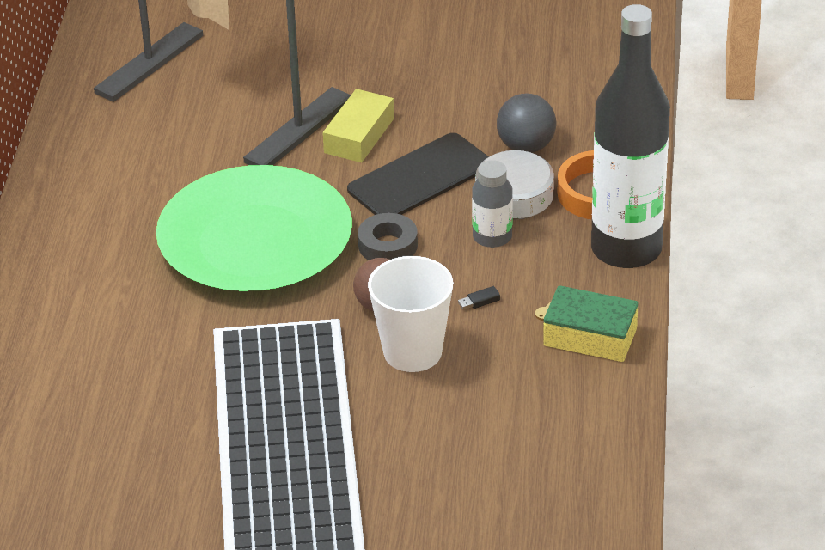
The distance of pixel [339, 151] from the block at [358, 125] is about 4 centimeters.
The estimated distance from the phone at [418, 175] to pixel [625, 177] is 29 centimeters.
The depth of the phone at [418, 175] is 272 centimeters.
